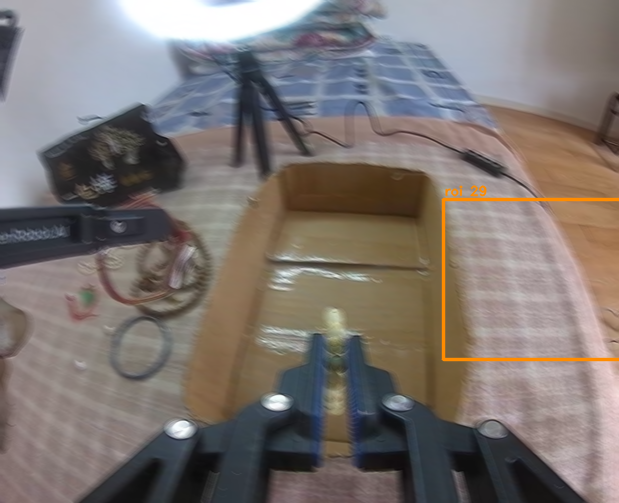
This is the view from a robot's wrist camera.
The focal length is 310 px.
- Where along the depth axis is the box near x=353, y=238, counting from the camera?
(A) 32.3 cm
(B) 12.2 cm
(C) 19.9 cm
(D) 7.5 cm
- (A) 32.3 cm
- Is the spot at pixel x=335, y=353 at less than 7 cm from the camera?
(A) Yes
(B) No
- (B) No
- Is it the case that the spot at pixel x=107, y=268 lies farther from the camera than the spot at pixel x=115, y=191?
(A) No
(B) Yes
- (A) No
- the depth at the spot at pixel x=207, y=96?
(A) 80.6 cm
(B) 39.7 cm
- (A) 80.6 cm
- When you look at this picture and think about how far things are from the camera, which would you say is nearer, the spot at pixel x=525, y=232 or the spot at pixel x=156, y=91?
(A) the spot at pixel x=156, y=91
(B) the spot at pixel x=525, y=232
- (B) the spot at pixel x=525, y=232
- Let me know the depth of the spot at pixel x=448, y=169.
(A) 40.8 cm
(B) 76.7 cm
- (A) 40.8 cm
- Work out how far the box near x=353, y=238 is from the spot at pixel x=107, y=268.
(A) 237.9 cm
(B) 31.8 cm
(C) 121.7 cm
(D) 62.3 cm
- (B) 31.8 cm
